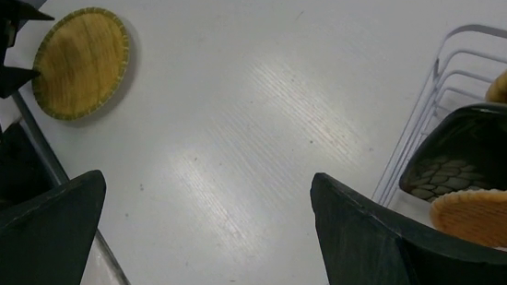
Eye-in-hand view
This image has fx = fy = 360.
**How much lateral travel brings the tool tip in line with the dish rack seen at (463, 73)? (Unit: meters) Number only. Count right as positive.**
0.250

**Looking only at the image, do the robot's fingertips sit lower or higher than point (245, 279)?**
higher

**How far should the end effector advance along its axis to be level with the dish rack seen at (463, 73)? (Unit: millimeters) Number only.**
200

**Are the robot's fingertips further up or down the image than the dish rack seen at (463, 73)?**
down

